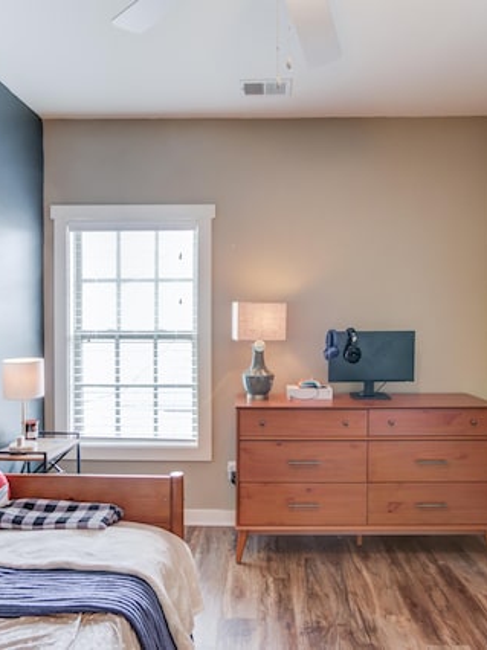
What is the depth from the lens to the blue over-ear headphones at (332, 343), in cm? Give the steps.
Edge pixels: (334, 329), (330, 361)
Actual span across the line of sight ≈ 20.4 cm
Span in the image = √((334 - 330)² + (361 - 329)²) = 32 px
Focal length ≈ 480 px
Depth = focal length × actual span / span in the image = 480 × 20.4 / 32 = 306.0 cm
